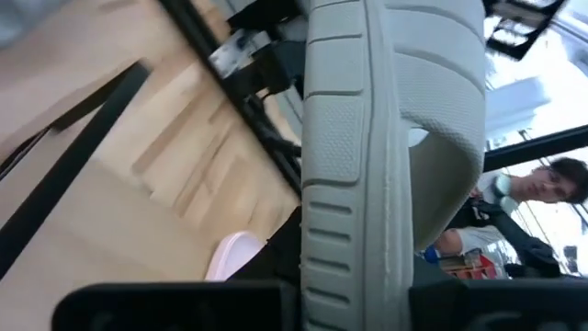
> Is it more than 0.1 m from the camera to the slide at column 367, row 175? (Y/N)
N
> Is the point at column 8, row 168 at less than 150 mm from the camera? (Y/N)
N
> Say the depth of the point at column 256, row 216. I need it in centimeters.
58.2 cm
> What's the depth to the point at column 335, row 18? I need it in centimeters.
7.6 cm
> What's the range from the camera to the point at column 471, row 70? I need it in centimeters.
7.5 cm
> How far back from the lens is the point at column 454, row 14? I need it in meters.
0.079 m
